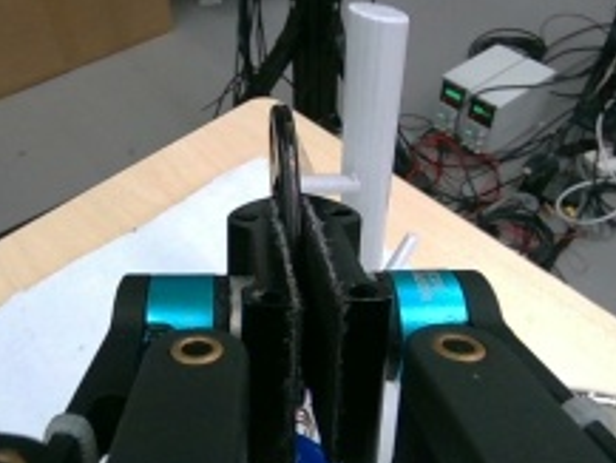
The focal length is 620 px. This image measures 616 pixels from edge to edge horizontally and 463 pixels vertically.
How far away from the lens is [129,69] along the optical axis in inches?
69.29

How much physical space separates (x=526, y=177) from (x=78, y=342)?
1.179 m

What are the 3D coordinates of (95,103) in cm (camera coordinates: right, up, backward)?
(-59.1, 35.5, -164.9)

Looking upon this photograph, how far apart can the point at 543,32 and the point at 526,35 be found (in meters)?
0.065

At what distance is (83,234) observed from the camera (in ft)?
1.677

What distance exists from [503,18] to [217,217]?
1691 mm

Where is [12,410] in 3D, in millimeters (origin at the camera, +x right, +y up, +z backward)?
(-193, -117, -382)

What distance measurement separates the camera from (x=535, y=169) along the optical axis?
4.675ft

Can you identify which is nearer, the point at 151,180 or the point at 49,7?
the point at 151,180

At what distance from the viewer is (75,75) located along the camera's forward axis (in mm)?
1741

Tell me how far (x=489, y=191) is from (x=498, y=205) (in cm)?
6.1

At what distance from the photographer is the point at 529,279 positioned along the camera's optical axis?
47.8 centimetres

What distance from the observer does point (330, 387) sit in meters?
0.084

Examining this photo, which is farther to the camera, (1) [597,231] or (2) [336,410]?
(1) [597,231]

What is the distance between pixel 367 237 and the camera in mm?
266

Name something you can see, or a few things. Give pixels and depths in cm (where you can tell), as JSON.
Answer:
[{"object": "ring", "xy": [282, 154]}, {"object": "post", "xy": [370, 129], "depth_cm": 22.6}]

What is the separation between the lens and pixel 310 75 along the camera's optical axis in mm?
1399

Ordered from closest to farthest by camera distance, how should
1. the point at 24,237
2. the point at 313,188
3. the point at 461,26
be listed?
the point at 313,188, the point at 24,237, the point at 461,26
